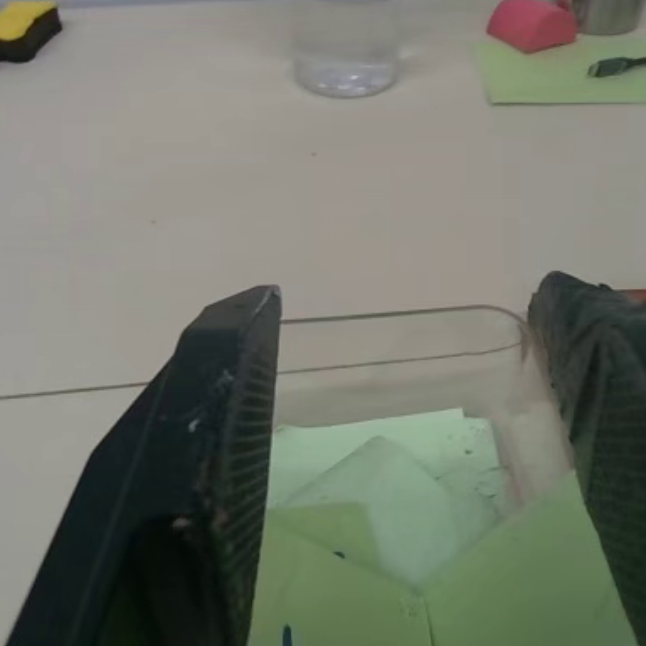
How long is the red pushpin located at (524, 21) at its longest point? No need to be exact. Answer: In the real world, the longest dimension of the red pushpin located at (524, 21) is about 6 cm.
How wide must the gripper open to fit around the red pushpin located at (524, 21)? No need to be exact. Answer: The red pushpin located at (524, 21) has a width of 4 cm.
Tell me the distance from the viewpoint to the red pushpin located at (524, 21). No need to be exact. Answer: In camera coordinates, the red pushpin located at (524, 21) has a depth of 47 cm.
